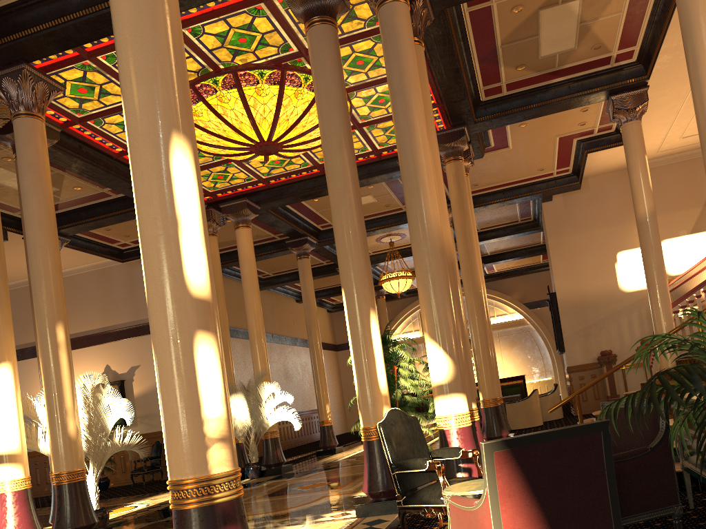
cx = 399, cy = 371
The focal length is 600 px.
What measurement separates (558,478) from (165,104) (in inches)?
107

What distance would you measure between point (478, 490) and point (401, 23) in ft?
17.1

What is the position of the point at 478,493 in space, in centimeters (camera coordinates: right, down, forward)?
(47, 71, 350)

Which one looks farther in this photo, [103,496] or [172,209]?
[103,496]

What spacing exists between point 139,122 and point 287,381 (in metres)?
20.4

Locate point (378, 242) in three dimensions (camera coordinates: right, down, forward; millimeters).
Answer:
(-735, -4082, 19037)

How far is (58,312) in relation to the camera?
736 cm

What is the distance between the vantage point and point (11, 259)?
50.9 ft

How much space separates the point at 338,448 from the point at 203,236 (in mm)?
13160

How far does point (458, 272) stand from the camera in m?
15.3

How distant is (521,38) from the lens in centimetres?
893

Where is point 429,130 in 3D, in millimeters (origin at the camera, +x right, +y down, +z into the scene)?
(303, -2854, 7102)

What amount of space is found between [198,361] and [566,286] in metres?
14.5

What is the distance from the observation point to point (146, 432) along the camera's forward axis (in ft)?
54.0

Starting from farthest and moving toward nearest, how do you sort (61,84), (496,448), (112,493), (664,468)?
1. (112,493)
2. (61,84)
3. (664,468)
4. (496,448)

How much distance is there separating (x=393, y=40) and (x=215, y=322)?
462 cm

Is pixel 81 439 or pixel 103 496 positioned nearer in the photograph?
pixel 81 439

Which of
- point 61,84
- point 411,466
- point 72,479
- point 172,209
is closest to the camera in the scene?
point 172,209

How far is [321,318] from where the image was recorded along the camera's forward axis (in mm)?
28039

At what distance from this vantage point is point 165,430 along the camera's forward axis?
3036 mm

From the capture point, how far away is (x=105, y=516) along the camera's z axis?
797 centimetres

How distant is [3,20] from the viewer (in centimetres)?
683

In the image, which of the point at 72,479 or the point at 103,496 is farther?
the point at 103,496
